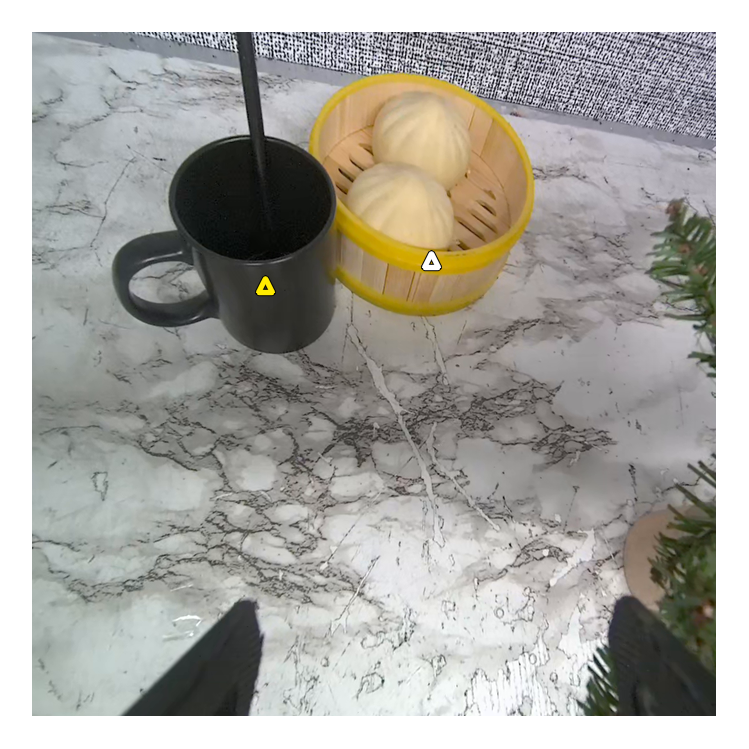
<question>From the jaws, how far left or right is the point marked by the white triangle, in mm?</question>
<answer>3 right</answer>
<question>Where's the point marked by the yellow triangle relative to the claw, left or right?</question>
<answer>left</answer>
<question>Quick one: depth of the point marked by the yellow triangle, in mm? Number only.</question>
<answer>221</answer>
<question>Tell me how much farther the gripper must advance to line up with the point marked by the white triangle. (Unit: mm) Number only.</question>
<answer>210</answer>
